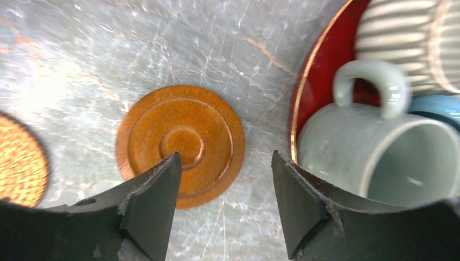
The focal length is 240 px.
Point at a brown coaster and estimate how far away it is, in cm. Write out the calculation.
Location: (181, 119)
Endpoints: (127, 113), (238, 173)
Size in the image = √((238 - 127)² + (173 - 113)²) = 126 px
Actual size ≈ 10.8 cm
Distance from the camera = focal length × actual size / size in the image = 240 × 10.8 / 126 = 20.6 cm
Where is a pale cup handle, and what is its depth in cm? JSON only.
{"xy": [379, 72], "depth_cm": 16.5}
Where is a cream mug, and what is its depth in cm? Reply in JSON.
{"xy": [408, 166], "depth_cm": 20.0}
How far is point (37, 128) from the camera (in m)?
0.18
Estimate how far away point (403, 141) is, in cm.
19.8
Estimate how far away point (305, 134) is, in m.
0.22
